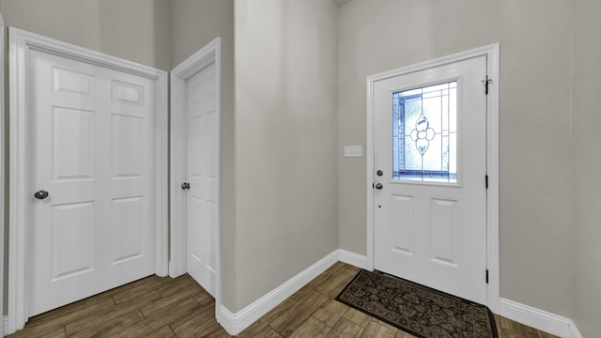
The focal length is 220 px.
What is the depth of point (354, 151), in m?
2.47
